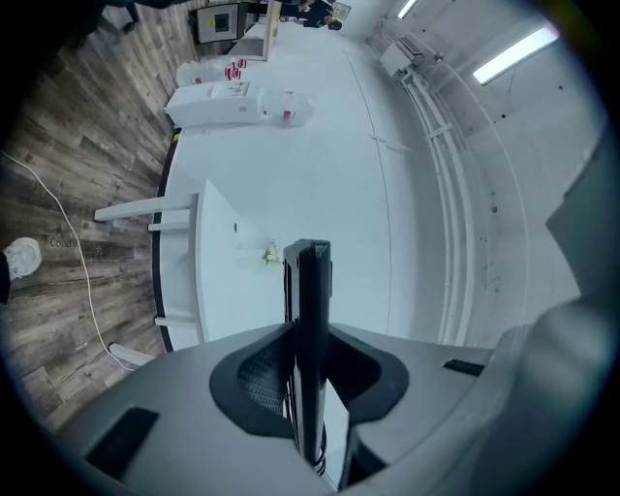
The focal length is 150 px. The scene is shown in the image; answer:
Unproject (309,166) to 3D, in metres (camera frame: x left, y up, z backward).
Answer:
(0.010, 0.783, -1.271)

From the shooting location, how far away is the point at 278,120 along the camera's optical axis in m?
1.196

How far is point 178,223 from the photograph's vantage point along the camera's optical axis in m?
0.867

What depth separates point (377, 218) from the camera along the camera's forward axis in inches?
57.43

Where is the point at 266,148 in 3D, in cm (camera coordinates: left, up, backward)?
(40.4, 92.8, -116.8)

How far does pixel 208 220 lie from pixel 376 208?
149.2 centimetres

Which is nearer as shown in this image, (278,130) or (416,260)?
(278,130)

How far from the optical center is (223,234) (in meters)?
0.735

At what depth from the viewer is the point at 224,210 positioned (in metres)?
0.732

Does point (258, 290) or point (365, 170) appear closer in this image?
point (258, 290)

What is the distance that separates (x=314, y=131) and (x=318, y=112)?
32.2cm

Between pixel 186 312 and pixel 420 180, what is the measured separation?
3103mm

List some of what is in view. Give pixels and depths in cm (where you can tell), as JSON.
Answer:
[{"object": "desk", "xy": [214, 281], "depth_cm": 58.4}, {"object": "keyboard", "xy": [307, 320]}]

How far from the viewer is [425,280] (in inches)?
66.82

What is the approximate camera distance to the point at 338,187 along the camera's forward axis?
1342 millimetres

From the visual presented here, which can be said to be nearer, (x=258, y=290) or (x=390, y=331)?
(x=258, y=290)

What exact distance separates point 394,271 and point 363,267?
0.449m

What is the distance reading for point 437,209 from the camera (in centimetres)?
181.0
